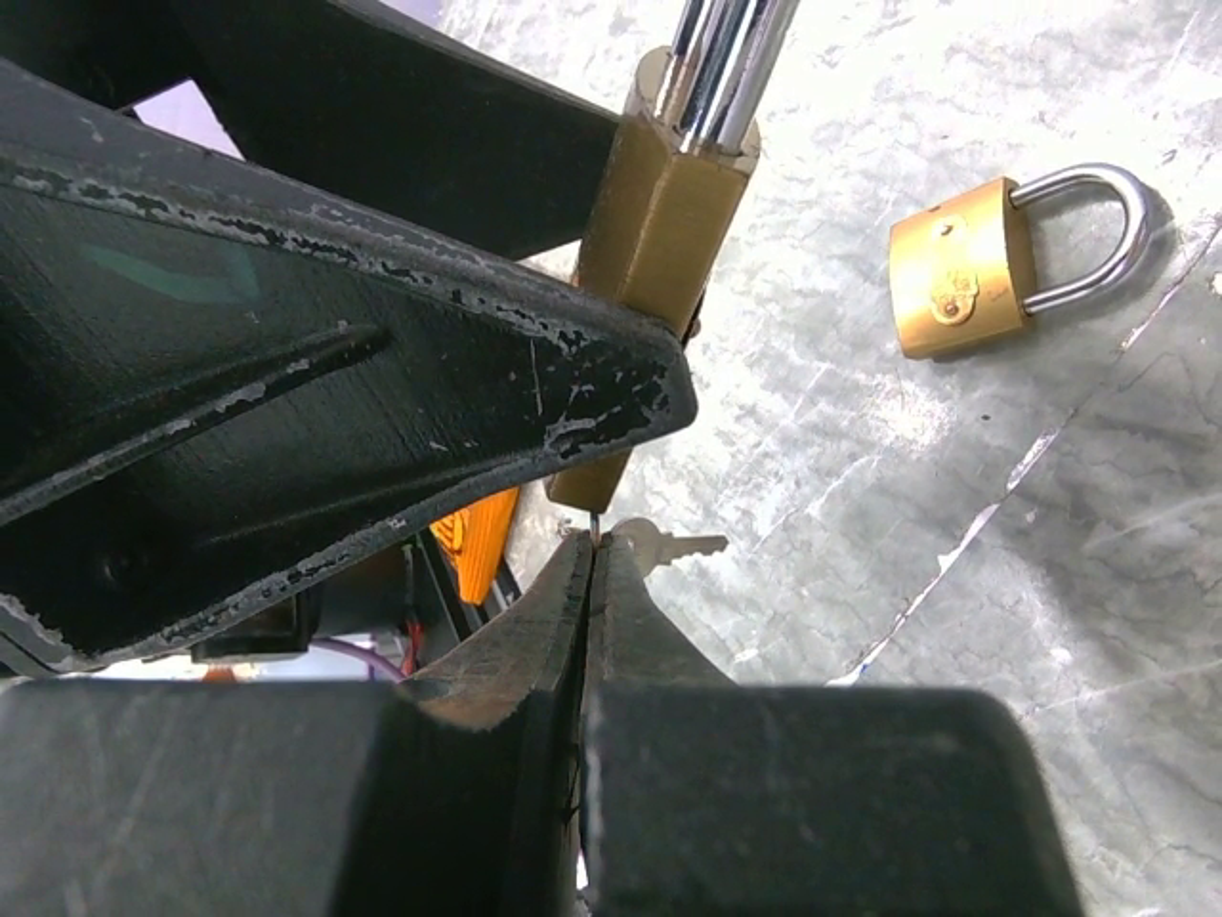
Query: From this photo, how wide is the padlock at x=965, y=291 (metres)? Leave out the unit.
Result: 0.033
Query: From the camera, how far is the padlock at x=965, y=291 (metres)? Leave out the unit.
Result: 0.178
